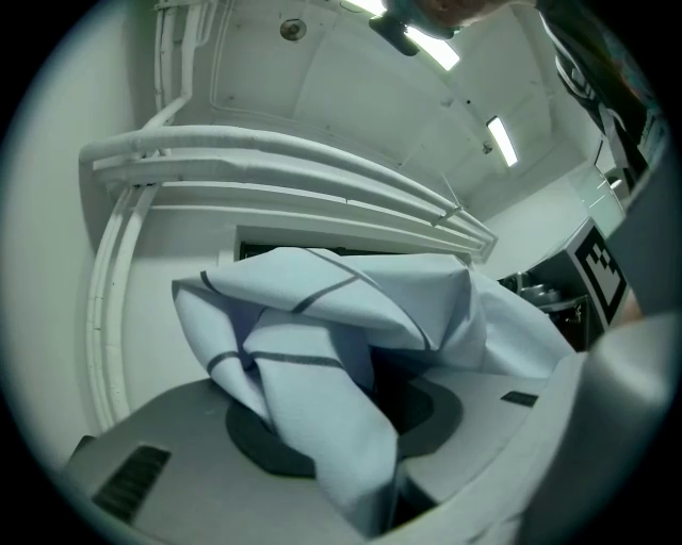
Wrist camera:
depth order point (385, 212) vs point (317, 216) - farther: point (385, 212)
depth reading for point (447, 201) (metres): 1.33
camera-to-point (336, 210) distance (metres): 1.29
far object point (330, 215) vs point (270, 159): point (330, 215)
camera-to-point (315, 235) distance (metres): 1.24
est. distance point (315, 235) to point (336, 210) (metres): 0.28
